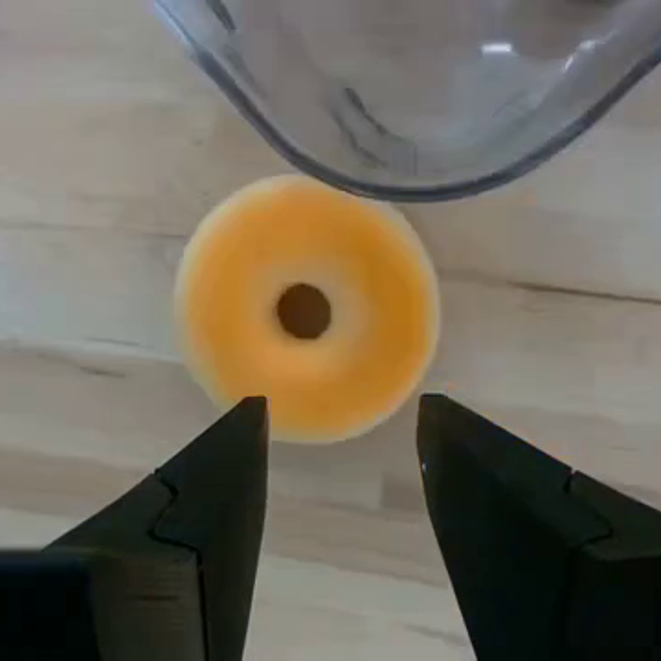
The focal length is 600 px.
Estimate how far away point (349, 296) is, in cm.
17.4
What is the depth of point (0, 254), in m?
0.225
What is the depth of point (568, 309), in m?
0.189
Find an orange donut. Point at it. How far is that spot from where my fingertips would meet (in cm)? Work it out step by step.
Where the fingertips would meet: pixel (357, 430), depth ≈ 10.9 cm
Orange donut: pixel (307, 296), depth ≈ 18.1 cm
Forward = object depth - fingertip depth = 18.1 - 10.9 = 7.2 cm
Right of the fingertips ≈ -0.8 cm
Down from the fingertips ≈ -2.8 cm
Distance = √(forward² + right² + down²) = √(7.2² + (-0.8)² + (-2.8)²) = 7.8 cm
